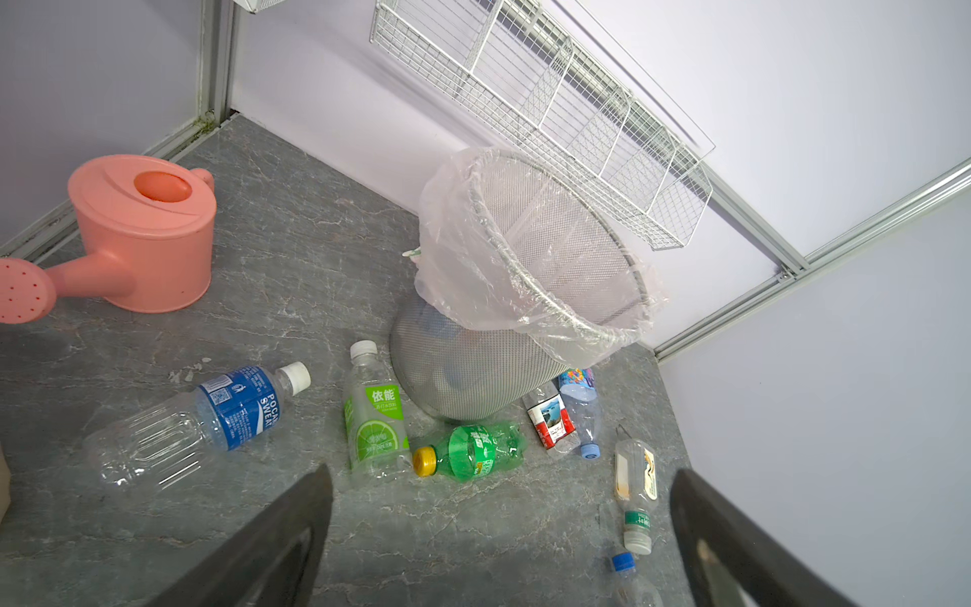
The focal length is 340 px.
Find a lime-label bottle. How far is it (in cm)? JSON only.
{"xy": [372, 393], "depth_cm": 39.5}
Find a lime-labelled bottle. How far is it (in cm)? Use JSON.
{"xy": [470, 451], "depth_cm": 42.4}
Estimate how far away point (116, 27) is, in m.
0.371
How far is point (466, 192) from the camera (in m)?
0.317
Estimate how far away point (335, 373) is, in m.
0.439
